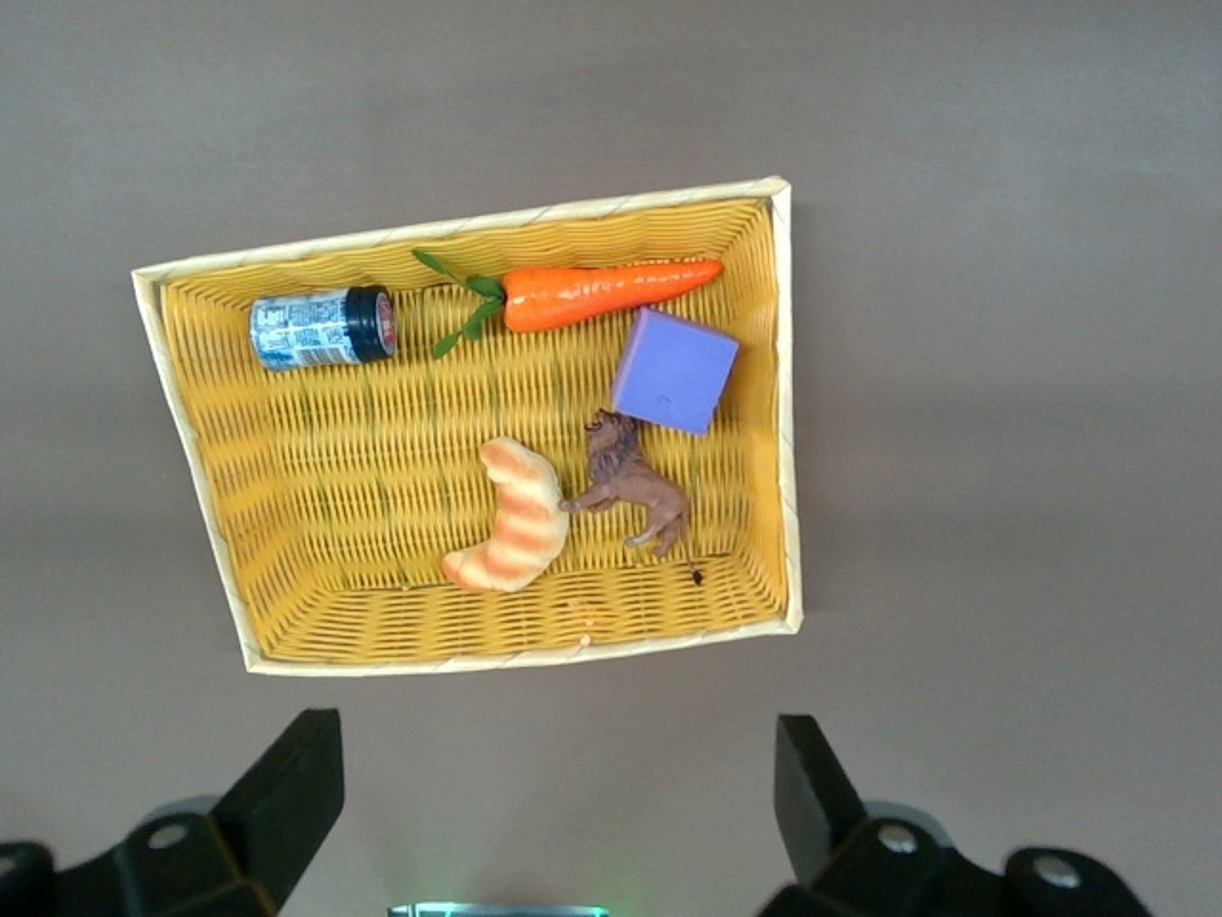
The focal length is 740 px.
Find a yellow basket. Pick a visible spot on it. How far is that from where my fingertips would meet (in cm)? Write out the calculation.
Where the fingertips would meet: pixel (567, 730), depth: about 16.4 cm
Yellow basket: pixel (189, 421), depth: about 46.1 cm
Forward = object depth - fingertip depth = 46.1 - 16.4 = 29.7 cm
Right of the fingertips: about -25.7 cm
Down from the fingertips: about -8.5 cm
Straight-line distance = sqrt(forward^2 + right^2 + down^2) = sqrt(29.7^2 + (-25.7)^2 + (-8.5)^2) = 40.2 cm
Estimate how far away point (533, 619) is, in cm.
52.5
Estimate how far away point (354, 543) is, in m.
0.546
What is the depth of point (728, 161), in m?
0.474
